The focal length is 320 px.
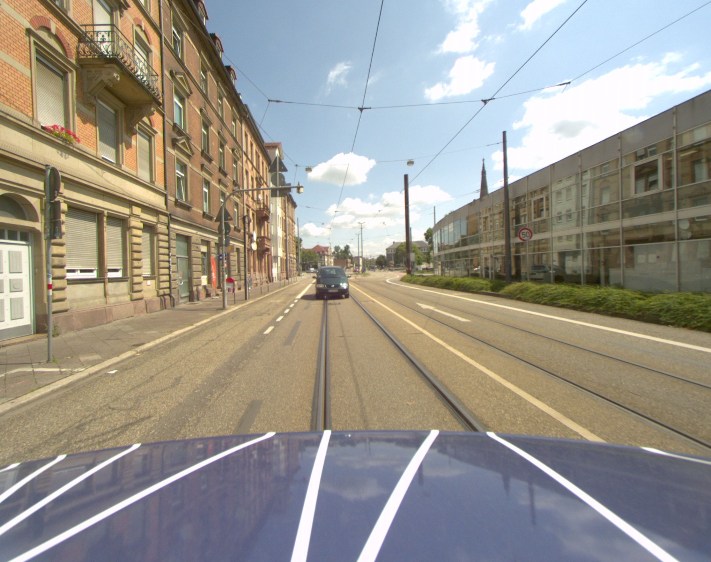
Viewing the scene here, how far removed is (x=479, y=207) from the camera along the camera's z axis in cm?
2773

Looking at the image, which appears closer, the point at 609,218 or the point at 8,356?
the point at 8,356

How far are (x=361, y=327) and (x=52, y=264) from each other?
8022 mm

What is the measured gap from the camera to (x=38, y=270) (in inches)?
274

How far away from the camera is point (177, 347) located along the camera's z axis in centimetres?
714

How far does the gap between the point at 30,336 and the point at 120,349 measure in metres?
2.57

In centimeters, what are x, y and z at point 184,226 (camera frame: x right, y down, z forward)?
(-826, -263, 1447)

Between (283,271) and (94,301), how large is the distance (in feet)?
127

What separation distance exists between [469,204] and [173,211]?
2485 cm

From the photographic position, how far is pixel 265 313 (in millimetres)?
12561

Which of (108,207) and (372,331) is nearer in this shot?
(372,331)

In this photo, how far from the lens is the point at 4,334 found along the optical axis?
638 centimetres

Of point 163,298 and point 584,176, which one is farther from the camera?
point 584,176

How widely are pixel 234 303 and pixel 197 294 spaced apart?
6.95 ft

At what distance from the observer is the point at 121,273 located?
401 inches

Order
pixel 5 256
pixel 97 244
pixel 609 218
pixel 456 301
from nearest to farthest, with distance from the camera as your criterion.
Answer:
pixel 5 256 < pixel 97 244 < pixel 456 301 < pixel 609 218

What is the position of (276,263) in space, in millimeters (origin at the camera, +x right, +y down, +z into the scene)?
(-10834, -2316, 41682)

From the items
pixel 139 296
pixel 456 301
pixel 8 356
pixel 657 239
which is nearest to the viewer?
pixel 8 356

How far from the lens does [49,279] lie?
7.09 meters

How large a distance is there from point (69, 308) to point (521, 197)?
24.1 m

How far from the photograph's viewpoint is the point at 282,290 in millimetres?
26520

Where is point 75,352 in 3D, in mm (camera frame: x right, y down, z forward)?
(-6070, 1551, 6368)

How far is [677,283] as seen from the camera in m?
13.0
